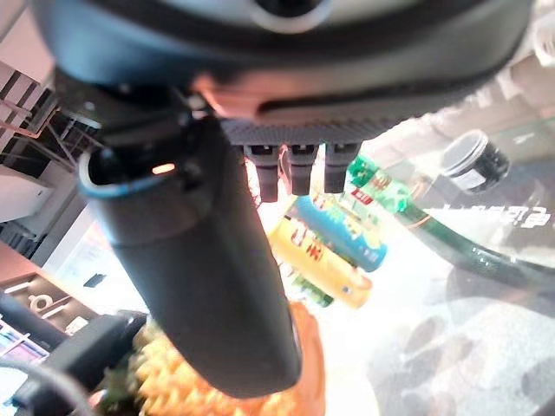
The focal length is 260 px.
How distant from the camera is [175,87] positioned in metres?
0.049

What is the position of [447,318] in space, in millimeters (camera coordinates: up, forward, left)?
(-118, 303, -198)

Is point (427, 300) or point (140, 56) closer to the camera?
point (140, 56)

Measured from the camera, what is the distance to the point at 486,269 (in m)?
0.296

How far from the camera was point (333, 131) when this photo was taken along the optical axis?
0.226 ft

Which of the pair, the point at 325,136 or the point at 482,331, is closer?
the point at 325,136

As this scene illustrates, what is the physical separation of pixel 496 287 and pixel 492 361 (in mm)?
79

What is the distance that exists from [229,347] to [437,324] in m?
0.316

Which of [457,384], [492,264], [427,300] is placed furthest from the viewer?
[427,300]

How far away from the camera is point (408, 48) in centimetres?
4.4

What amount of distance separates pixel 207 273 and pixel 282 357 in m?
0.049

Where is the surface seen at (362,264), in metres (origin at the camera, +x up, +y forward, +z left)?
(-0.076, 0.413, -0.136)

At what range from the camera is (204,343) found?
8.0 cm

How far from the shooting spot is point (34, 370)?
17.3 cm

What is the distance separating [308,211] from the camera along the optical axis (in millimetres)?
376

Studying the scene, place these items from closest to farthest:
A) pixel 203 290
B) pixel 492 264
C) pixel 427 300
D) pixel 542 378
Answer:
pixel 203 290
pixel 542 378
pixel 492 264
pixel 427 300

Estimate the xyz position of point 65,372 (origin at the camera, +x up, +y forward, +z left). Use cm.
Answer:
(-10.8, 17.9, 14.5)

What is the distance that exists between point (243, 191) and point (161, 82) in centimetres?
2.9

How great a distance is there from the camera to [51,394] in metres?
0.168

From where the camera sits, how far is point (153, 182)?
0.052 meters

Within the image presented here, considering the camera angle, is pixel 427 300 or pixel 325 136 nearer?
pixel 325 136

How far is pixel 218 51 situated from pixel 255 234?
0.142ft

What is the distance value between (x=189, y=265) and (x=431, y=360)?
326mm
